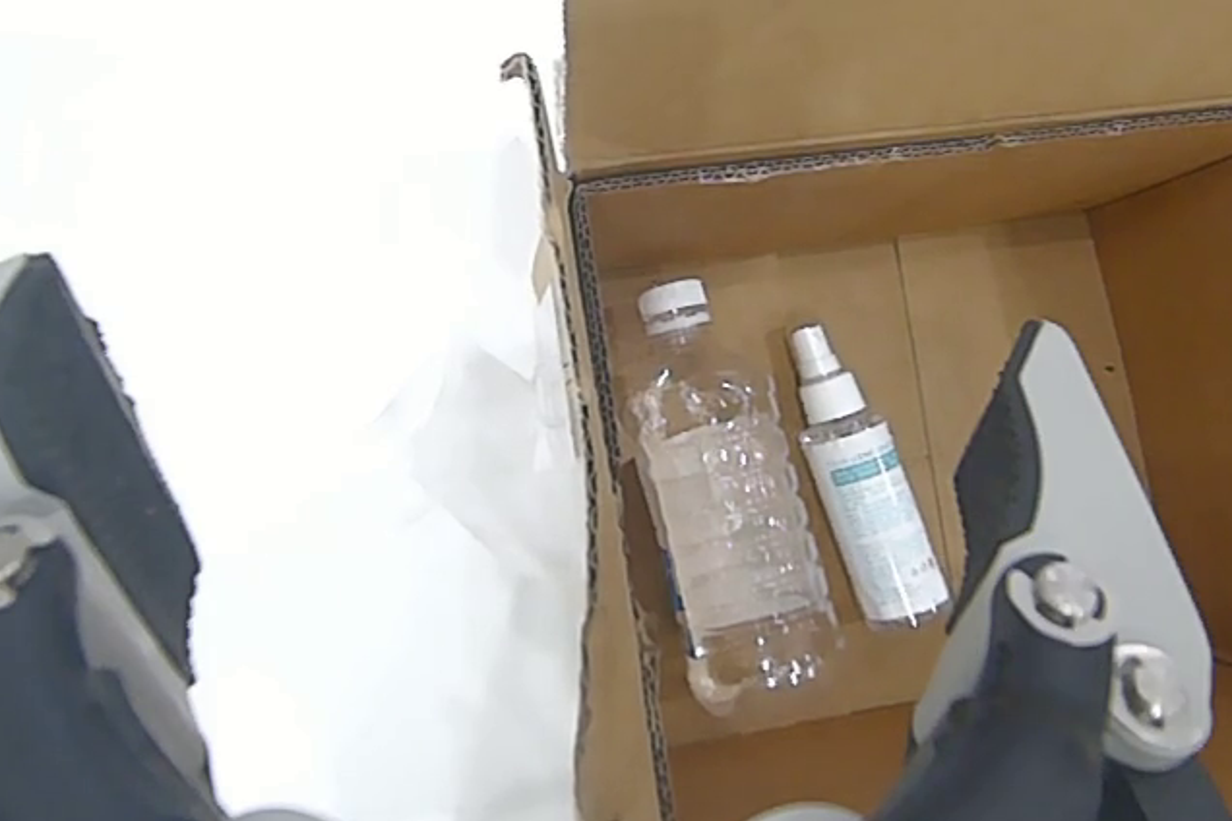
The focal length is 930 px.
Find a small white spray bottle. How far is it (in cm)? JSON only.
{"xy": [866, 471], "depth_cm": 41.3}
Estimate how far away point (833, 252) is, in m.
0.46
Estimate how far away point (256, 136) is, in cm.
45.0
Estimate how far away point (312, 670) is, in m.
0.41
